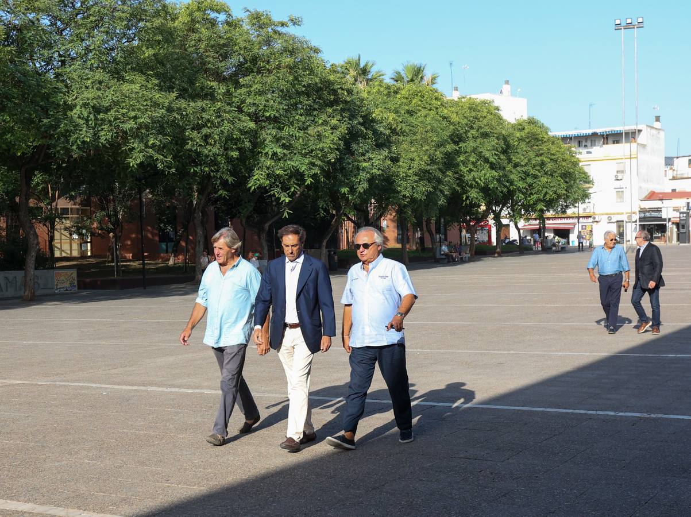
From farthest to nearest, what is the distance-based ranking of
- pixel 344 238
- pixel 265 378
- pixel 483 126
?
pixel 344 238, pixel 483 126, pixel 265 378

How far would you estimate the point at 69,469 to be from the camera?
590cm

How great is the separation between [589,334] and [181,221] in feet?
117

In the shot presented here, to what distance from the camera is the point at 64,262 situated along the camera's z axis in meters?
49.6

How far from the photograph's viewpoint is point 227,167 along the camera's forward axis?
29969mm

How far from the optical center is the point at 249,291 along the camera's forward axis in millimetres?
6809

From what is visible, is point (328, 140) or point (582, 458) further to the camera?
point (328, 140)

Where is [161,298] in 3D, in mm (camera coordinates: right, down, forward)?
(-5757, 1268, 26719)

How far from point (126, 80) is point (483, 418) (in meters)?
21.5

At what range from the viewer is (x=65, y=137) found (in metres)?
24.9

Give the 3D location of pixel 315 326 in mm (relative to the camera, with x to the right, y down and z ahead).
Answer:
(-225, 512, 6422)

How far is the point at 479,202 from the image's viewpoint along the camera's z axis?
53.7 meters

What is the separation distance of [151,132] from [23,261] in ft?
46.6

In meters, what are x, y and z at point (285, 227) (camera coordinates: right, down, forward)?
(-0.46, -0.24, 6.45)

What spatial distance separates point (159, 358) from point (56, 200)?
3147cm

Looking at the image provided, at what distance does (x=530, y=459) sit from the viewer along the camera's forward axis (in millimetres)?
5840

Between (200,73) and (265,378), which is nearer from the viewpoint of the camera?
(265,378)

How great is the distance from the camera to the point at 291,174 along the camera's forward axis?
3225 centimetres

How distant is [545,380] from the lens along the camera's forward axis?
926 cm

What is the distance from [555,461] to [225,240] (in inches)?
116

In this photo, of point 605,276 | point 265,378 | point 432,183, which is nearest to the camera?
point 265,378

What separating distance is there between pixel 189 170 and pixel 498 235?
39.2 meters

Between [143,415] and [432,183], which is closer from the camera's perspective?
[143,415]
